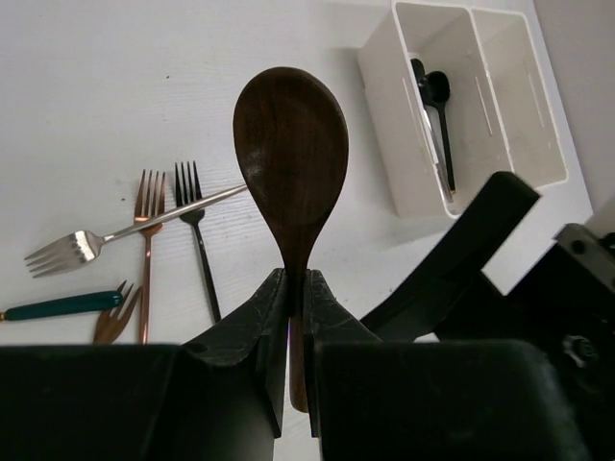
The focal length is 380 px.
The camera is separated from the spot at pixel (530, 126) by 587 mm.
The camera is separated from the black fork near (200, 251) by 378 mm.
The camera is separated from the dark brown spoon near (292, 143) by 110 mm.
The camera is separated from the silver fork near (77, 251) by 325 mm.
